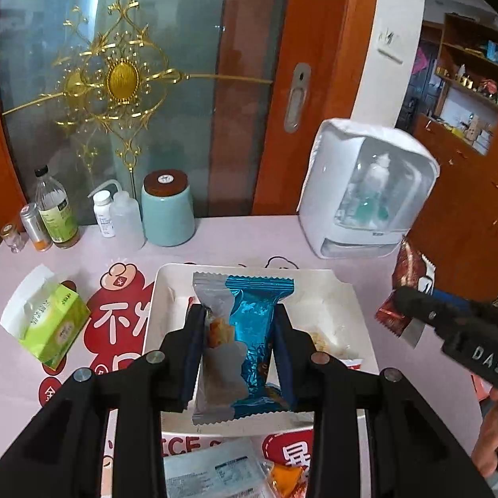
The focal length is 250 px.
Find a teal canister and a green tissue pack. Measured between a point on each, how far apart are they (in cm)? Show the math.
Teal canister: at (167, 201), depth ≈ 43.8 cm
Green tissue pack: at (43, 313), depth ≈ 29.0 cm
Gap in the image plane ≈ 25.7 cm
Depth gap = 43.8 − 29.0 = 14.8 cm
Total distance = √(gap in the image plane² + depth gap²) = √(25.7² + 14.8²) = 29.7 cm
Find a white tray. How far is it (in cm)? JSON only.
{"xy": [322, 304], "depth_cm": 44.5}
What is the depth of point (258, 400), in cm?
9.7
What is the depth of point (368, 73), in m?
0.375
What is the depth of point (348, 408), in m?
0.050
